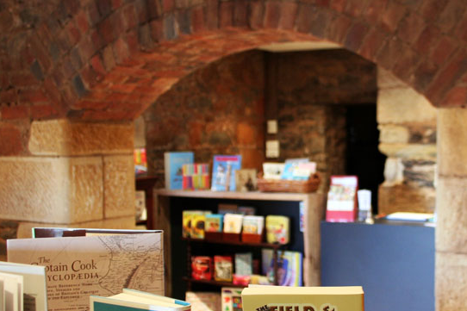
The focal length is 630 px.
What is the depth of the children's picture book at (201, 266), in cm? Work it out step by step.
Edges: (201, 255), (201, 280)
True size ≈ 20.0 cm
Size in the image = 280 − 255 = 25 px
Depth = focal length × true size ÷ size in the image = 630 × 20.0 ÷ 25 = 504.0 cm
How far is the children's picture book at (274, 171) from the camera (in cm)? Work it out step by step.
Edges: (262, 170), (283, 170)
True size ≈ 16.7 cm
Size in the image = 283 − 262 = 21 px
Depth = focal length × true size ÷ size in the image = 630 × 16.7 ÷ 21 = 501.0 cm
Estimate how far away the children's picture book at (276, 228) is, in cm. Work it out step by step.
Edges: (277, 215), (277, 244)
True size ≈ 22.5 cm
Size in the image = 244 − 215 = 29 px
Depth = focal length × true size ÷ size in the image = 630 × 22.5 ÷ 29 = 488.8 cm
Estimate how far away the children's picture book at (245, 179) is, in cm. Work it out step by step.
Edges: (246, 168), (246, 191)
True size ≈ 18.6 cm
Size in the image = 191 − 168 = 23 px
Depth = focal length × true size ÷ size in the image = 630 × 18.6 ÷ 23 = 509.5 cm
